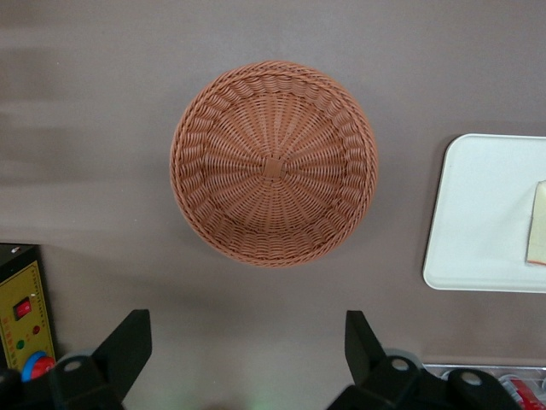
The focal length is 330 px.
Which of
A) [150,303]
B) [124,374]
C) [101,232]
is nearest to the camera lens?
[124,374]

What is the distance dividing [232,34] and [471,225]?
0.477 metres

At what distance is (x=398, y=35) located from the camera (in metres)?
0.461

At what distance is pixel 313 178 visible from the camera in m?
0.511

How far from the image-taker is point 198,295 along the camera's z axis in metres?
0.589

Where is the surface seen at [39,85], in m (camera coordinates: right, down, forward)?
(-0.347, -0.182, 0.485)

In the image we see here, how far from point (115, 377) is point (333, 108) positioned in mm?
419

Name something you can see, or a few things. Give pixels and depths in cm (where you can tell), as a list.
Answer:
- basket (273, 162): 50.2 cm
- sandwich (537, 224)
- tray (481, 213): 53.7 cm

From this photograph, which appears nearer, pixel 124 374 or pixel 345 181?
pixel 124 374

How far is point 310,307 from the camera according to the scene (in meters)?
0.595

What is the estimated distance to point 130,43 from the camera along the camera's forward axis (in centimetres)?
46.7

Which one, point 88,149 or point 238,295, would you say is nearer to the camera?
point 88,149

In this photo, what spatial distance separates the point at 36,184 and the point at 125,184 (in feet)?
0.478

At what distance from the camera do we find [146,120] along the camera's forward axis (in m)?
0.499

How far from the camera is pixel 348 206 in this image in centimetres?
49.7

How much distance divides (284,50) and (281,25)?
0.108ft

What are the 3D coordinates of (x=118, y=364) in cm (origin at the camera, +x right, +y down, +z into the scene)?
(-5.6, 5.5, 11.7)

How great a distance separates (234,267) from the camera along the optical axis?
1.875 ft
